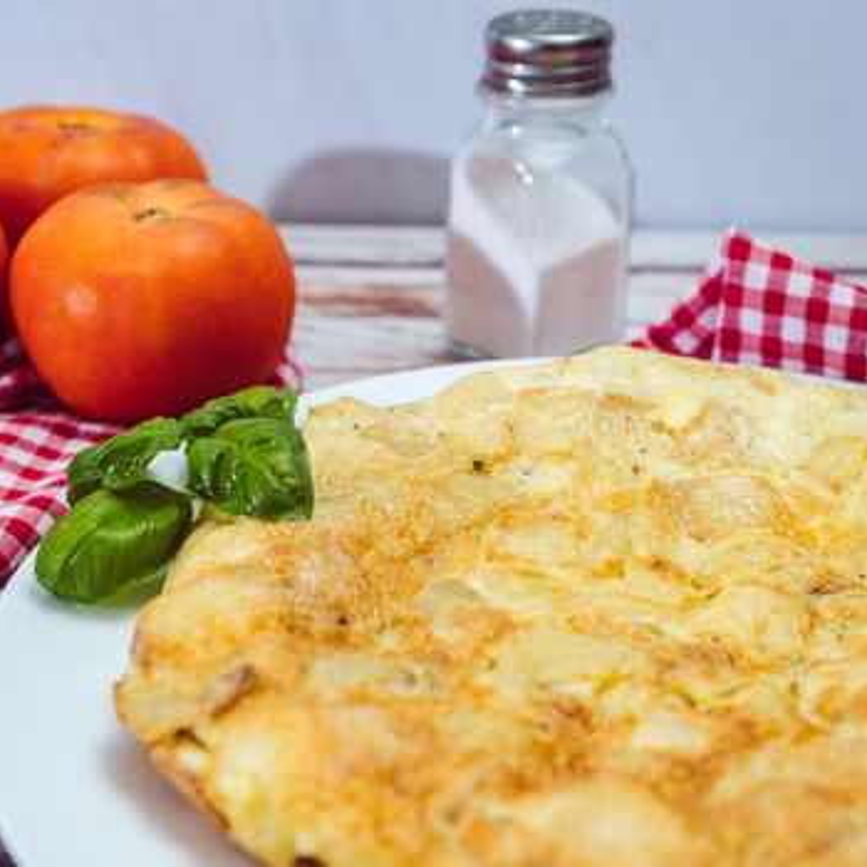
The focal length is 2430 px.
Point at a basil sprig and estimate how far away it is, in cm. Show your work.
Location: (159, 514)
Edges: (35, 568), (296, 427)
Size in the image = √((296 - 35)² + (568 - 427)²) = 297 px
Actual size ≈ 7.0 cm
Distance from the camera = focal length · actual size / size in the image = 2430 · 7.0 / 297 = 57.3 cm
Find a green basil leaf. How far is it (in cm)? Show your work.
Location: (112, 541)
Edges: (38, 580), (189, 501)
Size in the image = √((189 - 38)² + (580 - 501)²) = 170 px
Actual size ≈ 4.0 cm
Distance from the camera = focal length · actual size / size in the image = 2430 · 4.0 / 170 = 57.2 cm
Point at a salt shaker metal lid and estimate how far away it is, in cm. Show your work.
Location: (548, 53)
Edges: (486, 55), (610, 53)
Size in the image = √((610 - 486)² + (55 - 53)²) = 124 px
Actual size ≈ 3.8 cm
Distance from the camera = focal length · actual size / size in the image = 2430 · 3.8 / 124 = 74.5 cm
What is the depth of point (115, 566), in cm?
57.0
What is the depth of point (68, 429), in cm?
73.1
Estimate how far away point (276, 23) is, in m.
0.87
